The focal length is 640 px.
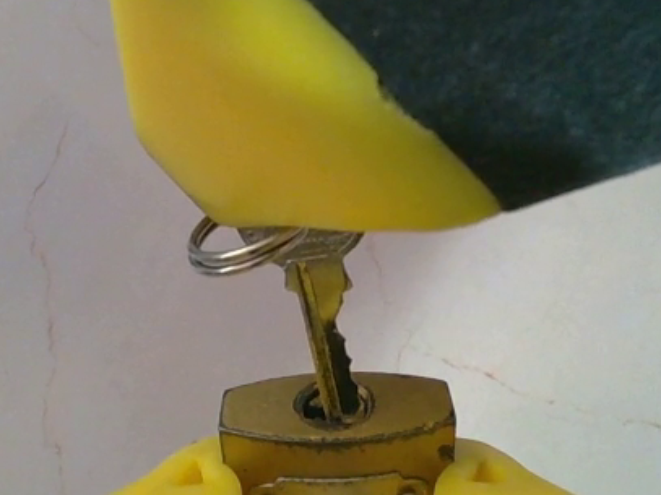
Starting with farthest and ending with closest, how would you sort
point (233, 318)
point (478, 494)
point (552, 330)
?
1. point (233, 318)
2. point (552, 330)
3. point (478, 494)

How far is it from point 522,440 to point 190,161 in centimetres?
19.2

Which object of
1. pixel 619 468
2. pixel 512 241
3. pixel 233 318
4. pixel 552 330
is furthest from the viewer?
pixel 233 318

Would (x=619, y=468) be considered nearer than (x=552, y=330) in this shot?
Yes

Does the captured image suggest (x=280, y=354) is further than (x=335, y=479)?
Yes

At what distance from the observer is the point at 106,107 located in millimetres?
384

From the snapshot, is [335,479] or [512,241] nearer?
[335,479]

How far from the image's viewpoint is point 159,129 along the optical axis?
0.06m

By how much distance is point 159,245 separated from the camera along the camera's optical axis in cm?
31.7

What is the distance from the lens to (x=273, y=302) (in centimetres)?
27.9

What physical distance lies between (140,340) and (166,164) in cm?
24.2

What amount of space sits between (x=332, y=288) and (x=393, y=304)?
0.597ft

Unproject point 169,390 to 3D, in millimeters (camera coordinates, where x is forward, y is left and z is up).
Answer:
(276, 69, -62)

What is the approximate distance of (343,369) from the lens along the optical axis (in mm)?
84

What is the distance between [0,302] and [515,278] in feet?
0.86

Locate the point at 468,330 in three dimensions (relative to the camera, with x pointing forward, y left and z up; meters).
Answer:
(0.245, -0.053, -0.032)

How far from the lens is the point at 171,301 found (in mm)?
299

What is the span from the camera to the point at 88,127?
1.251ft

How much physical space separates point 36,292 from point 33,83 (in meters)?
0.17

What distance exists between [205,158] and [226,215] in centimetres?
1.1

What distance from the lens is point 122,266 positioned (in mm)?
319

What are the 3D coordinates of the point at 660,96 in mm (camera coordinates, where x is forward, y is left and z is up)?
(39, -20, 9)

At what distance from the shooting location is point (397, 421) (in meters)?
0.08
